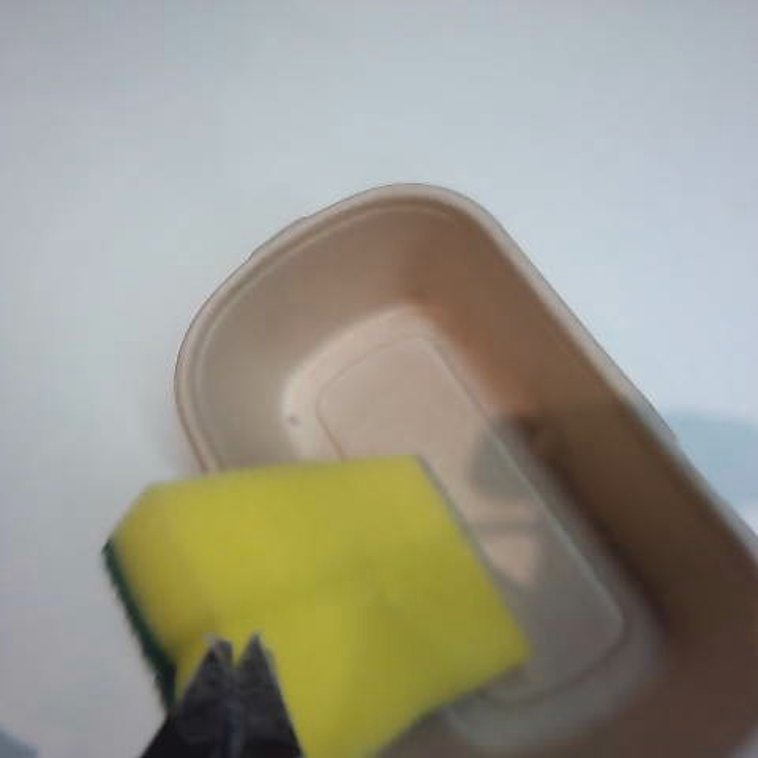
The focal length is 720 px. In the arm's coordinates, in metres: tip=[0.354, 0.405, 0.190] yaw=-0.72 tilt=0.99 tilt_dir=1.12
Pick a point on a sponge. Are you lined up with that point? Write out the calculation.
Sponge: at (345, 561)
Spot straight below the gripper: (393, 665)
Error right in the picture: about -0.011 m
Error up in the picture: about 0.023 m
Picture right, in the arm's axes = (cos(yaw), sin(yaw)) = (cos(-0.72), sin(-0.72)) = (0.752, -0.659)
Picture up, in the arm's axes = (-sin(yaw), cos(yaw)) = (0.659, 0.752)
Move = error right * picture right + error up * picture up = -0.011 * (0.752, -0.659) + 0.023 * (0.659, 0.752) = (0.007, 0.025) m
New position = tip + move = (0.354, 0.405) + (0.007, 0.025) = (0.361, 0.430) m
Length of the move = sqrt(0.007^2 + 0.025^2) = 0.026 m
Lined up (within 0.02 m)? 0.026 >= 0.02, so no
